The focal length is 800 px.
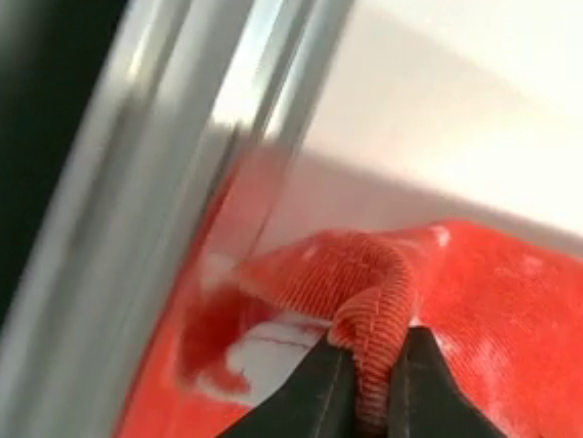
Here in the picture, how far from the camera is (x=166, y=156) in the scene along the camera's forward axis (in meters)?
0.290

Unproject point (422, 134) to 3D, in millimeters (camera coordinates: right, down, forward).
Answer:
(43, -28, 261)

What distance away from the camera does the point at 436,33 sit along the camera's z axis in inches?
10.13

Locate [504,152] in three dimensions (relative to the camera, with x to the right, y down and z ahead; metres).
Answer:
(0.072, -0.022, 0.264)

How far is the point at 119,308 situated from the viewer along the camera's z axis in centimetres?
29.7

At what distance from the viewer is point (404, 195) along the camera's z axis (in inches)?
10.36

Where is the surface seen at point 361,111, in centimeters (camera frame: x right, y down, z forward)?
(2.3, -3.4, 25.9)

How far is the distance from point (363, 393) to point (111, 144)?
20.1 cm

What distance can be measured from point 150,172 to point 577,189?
151 mm

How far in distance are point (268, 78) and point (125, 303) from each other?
9.5 cm

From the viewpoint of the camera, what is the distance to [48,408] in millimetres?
310

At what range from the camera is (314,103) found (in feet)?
0.854

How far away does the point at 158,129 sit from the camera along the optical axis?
294 millimetres

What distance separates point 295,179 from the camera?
261 millimetres

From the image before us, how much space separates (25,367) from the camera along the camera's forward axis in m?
0.310

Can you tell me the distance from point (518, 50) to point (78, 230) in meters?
0.169

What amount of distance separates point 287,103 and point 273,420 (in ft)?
0.591

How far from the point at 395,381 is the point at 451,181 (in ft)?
0.528
